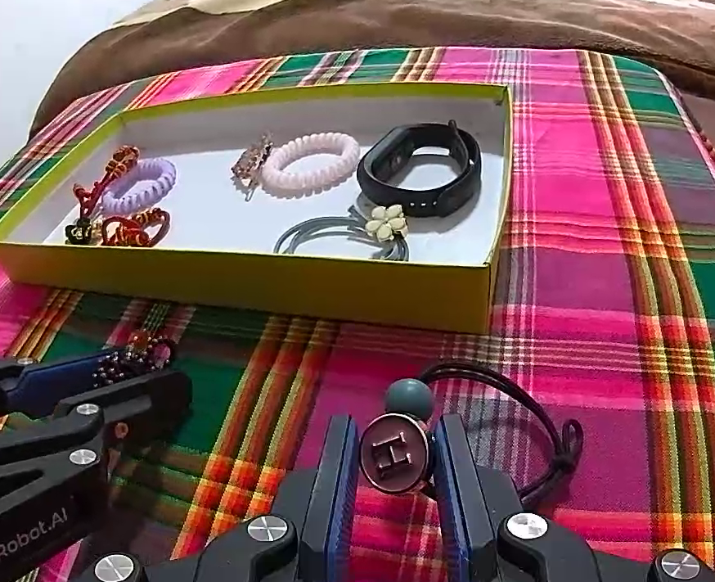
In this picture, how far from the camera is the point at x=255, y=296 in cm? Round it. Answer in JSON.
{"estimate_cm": 19}
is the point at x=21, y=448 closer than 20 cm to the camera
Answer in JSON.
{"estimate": true}
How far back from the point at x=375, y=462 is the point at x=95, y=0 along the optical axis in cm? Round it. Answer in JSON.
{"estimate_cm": 142}
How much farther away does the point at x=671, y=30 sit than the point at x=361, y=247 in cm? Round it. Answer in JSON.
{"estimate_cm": 35}
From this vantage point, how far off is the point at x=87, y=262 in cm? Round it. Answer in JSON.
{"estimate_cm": 21}
